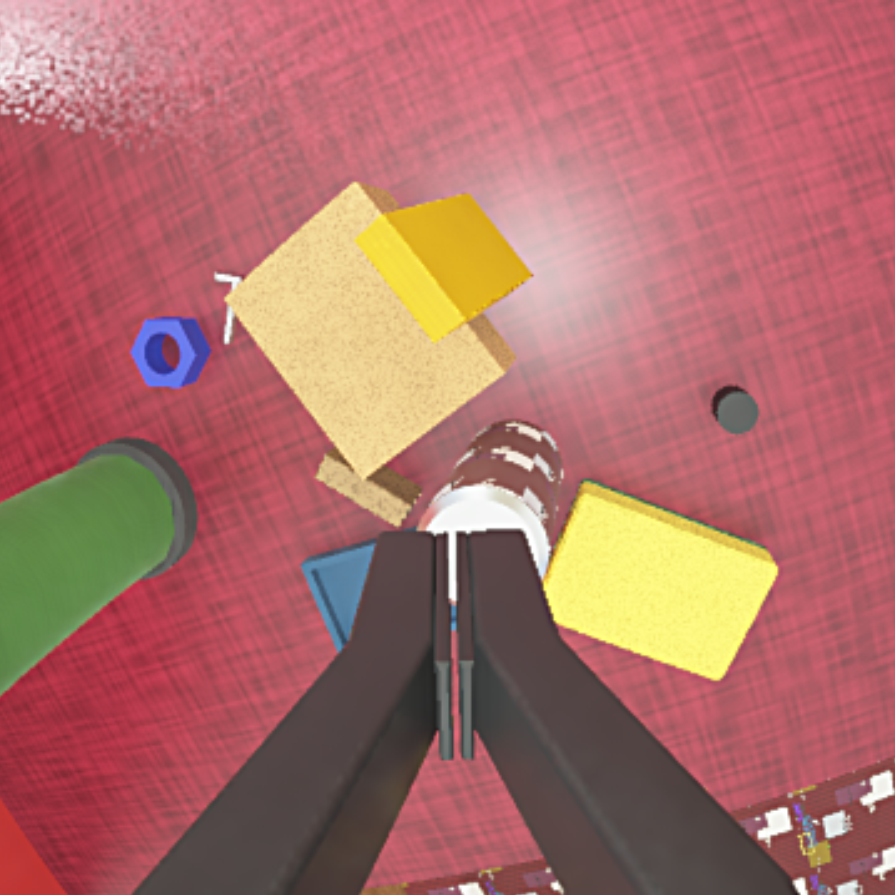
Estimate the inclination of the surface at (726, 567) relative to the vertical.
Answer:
about 89°
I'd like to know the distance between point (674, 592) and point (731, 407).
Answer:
about 0.10 m
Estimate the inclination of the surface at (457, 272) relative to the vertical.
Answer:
about 15°
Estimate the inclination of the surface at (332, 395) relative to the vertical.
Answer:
about 90°
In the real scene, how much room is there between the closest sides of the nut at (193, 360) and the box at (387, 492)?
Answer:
about 0.10 m
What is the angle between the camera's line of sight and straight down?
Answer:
about 17°
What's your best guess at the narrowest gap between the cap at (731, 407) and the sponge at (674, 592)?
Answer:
about 0.05 m
